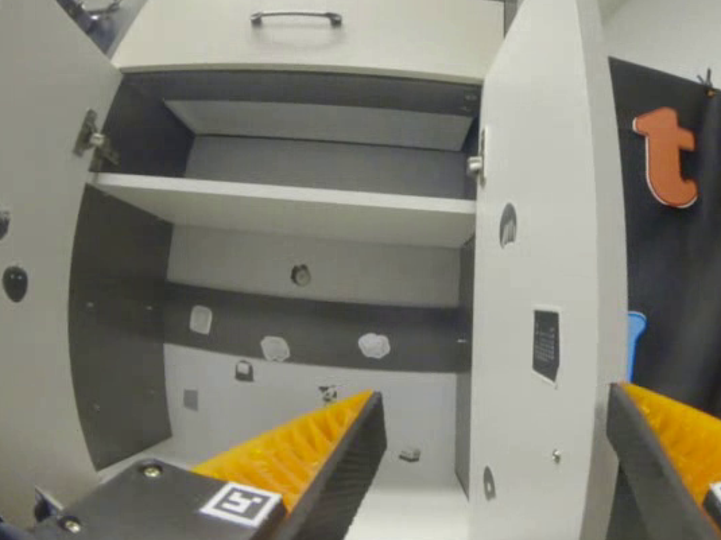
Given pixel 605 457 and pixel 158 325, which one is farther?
pixel 158 325

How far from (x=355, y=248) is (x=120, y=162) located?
43.2 centimetres

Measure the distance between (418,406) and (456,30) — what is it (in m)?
0.654

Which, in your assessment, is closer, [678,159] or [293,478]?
[293,478]

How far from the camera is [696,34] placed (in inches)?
42.48

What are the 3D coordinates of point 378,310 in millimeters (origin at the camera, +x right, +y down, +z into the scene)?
(27, 76, 719)

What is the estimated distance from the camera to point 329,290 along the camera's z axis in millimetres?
731

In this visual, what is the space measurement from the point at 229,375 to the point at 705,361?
99.6cm

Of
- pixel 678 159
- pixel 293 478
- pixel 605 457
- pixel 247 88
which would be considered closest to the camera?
pixel 293 478

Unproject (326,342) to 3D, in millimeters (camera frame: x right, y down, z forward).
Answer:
(-61, 138, 723)

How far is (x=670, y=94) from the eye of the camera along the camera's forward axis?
83.2 centimetres

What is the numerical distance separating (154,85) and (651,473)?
0.735 metres

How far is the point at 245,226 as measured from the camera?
2.328 ft

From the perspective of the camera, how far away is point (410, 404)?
0.697m

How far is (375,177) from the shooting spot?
2.441 ft

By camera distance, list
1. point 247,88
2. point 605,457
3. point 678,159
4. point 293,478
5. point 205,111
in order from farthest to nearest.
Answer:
point 678,159, point 205,111, point 247,88, point 605,457, point 293,478

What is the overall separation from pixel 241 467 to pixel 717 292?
41.70 inches

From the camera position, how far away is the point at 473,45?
0.475 metres

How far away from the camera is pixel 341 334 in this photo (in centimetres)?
72.1

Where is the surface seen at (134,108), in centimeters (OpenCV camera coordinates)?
(-39.5, -26.9, 60.3)

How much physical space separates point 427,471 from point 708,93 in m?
1.299

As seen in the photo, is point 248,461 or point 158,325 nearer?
point 248,461

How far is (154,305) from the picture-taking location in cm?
72.6
